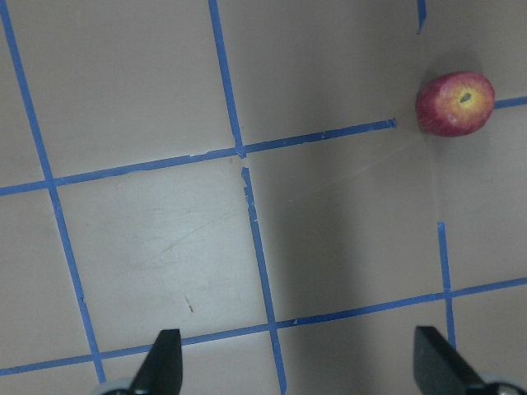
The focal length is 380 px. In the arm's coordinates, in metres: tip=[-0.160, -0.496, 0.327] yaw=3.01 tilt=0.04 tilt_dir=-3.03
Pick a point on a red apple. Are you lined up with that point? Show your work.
Red apple: at (454, 106)
Where the gripper would land: (268, 217)
Gap right in the image: about 0.201 m
Gap up in the image: about 0.125 m
Image right, in the arm's axes = (cos(yaw), sin(yaw)) = (cos(3.01), sin(3.01)) = (-0.991, 0.131)
Image up, in the arm's axes = (-sin(yaw), cos(yaw)) = (-0.131, -0.991)
Move = gap right * image right + gap up * image up = 0.201 * (-0.991, 0.131) + 0.125 * (-0.131, -0.991) = (-0.216, -0.098) m
Target = tip + move = (-0.160, -0.496) + (-0.216, -0.098) = (-0.376, -0.594) m
Distance to move = sqrt((-0.216)^2 + (-0.098)^2) = 0.237 m
Lined up (within 0.02 m)? 0.237 >= 0.02, so no
